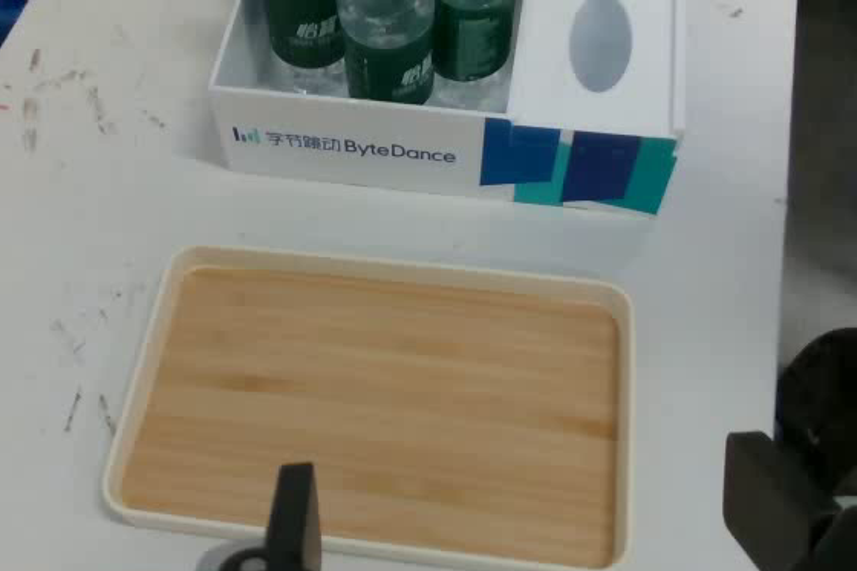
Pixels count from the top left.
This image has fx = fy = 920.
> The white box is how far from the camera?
60.4 centimeters
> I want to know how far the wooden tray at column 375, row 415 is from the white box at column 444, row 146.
18.4 centimeters
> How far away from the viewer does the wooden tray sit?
56.2 centimeters
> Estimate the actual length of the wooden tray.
29.9 centimeters
